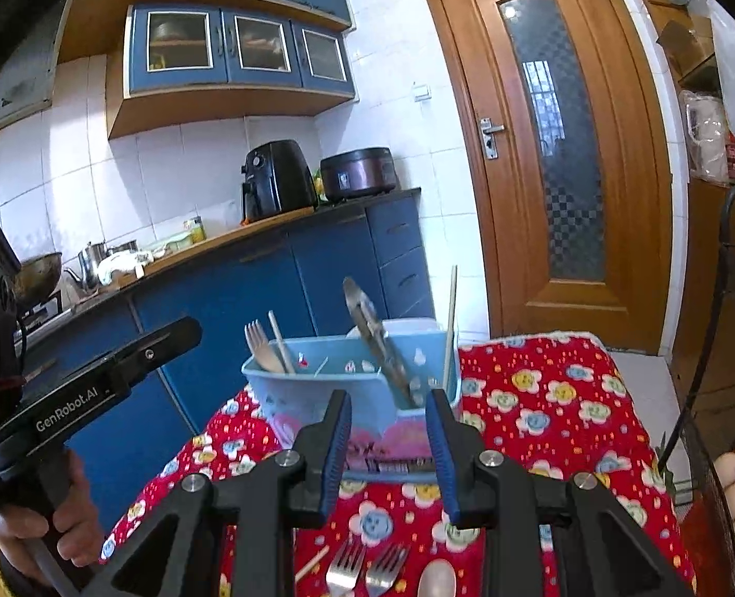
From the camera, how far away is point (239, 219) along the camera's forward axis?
4.122ft

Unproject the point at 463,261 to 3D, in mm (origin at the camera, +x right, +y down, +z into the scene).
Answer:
(450, -176, 1450)

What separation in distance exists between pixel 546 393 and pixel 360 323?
0.812 feet

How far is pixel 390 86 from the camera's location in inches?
50.16

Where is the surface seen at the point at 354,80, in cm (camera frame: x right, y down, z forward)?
(-8.3, -111.3, 134.9)

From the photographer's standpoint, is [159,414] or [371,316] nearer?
[371,316]

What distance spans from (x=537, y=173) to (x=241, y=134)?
127.8 centimetres

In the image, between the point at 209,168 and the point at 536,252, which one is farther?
the point at 536,252

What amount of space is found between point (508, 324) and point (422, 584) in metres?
1.424

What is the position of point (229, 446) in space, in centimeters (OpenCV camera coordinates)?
(-19.1, 19.6, 37.0)

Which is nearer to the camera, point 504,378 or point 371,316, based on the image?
point 371,316

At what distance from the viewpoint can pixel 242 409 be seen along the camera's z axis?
463mm

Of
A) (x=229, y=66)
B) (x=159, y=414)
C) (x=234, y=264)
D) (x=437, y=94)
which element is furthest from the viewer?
(x=437, y=94)

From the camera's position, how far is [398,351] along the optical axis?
0.281 meters

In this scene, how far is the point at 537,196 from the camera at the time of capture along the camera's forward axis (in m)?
1.132

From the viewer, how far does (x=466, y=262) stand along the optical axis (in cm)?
144.2

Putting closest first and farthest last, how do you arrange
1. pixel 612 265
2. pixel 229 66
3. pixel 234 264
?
pixel 234 264 < pixel 229 66 < pixel 612 265

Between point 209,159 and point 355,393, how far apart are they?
1284 millimetres

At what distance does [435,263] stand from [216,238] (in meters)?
1.098

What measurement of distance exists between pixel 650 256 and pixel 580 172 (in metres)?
0.452

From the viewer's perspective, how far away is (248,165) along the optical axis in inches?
40.84

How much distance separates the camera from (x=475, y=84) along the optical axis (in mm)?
1068

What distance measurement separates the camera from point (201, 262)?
2.155 ft
